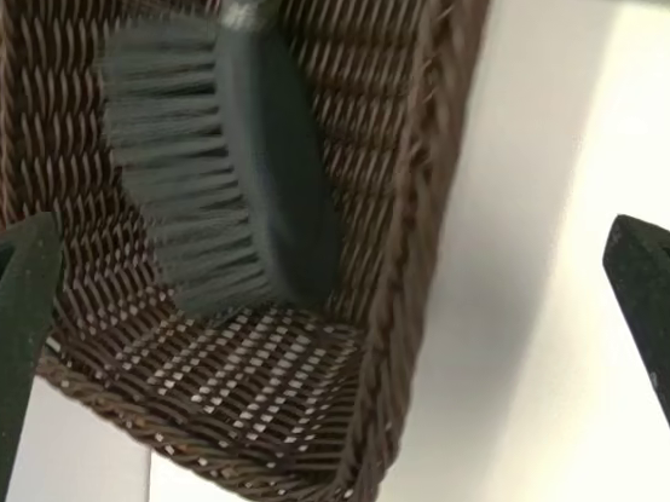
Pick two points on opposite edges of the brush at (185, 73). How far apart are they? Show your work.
Physical size ≈ 7.6 cm
Opposite edges: (101, 81), (295, 63)
Size in pixels = √((295 − 101)² + (81 − 63)²) = 195 px
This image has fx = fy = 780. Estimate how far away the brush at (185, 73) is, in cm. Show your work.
Distance = focal length × physical size ÷ size in pixels = 780 × 7.6 ÷ 195 = 30.4 cm
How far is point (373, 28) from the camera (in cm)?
31.0
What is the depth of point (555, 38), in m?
0.284
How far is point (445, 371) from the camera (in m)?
0.356
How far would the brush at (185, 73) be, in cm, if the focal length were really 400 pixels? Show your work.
Distance = focal length × physical size ÷ size in pixels = 400 × 7.6 ÷ 195 = 15.6 cm
